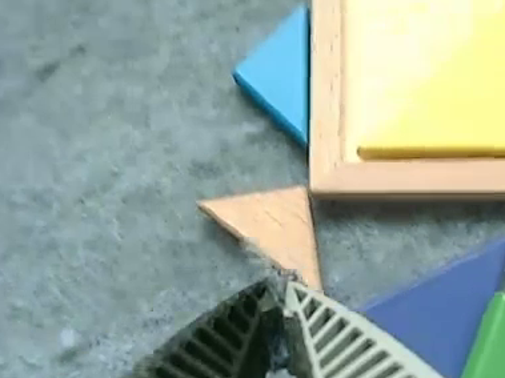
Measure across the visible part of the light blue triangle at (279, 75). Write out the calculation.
Physical size ≈ 2.4 cm
Endpoints: (233, 75), (308, 75)
Apparent size = 308 - 233 = 75 px
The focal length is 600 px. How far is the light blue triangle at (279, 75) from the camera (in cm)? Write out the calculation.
Distance from the camera = focal length · physical size / apparent size = 600 · 2.4 / 75 = 19.2 cm
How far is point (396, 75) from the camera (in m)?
0.192
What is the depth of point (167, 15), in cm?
21.2
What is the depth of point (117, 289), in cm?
19.1
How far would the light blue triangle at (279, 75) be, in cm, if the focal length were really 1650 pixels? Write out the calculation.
Distance from the camera = focal length · physical size / apparent size = 1650 · 2.4 / 75 = 52.8 cm
